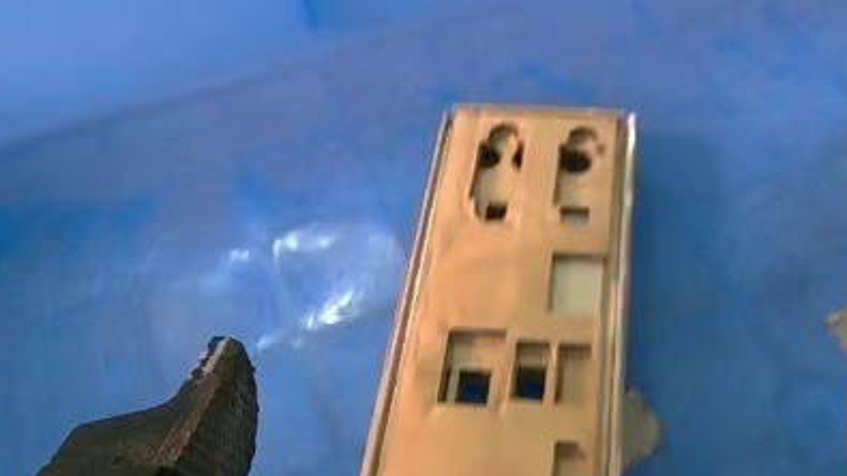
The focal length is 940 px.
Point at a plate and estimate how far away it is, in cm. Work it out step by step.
Pixel: (511, 436)
Edges: (373, 428), (623, 441)
Apparent span = sqrt((623 - 373)^2 + (441 - 428)^2) = 250 px
Physical span: about 5.3 cm
Depth = focal length * physical span / apparent span = 940 * 5.3 / 250 = 19.9 cm
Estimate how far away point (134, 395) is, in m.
0.22
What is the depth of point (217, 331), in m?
0.23
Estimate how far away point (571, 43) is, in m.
0.29
